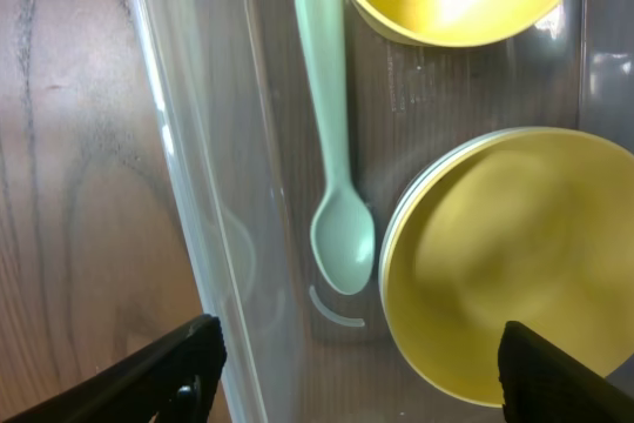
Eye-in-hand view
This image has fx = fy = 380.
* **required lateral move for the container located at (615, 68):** right
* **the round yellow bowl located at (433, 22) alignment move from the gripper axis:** right: 3.6 centimeters / up: 7.7 centimeters
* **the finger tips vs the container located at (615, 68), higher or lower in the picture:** lower
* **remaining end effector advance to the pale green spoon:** 10.5 centimeters
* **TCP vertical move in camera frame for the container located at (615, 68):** up
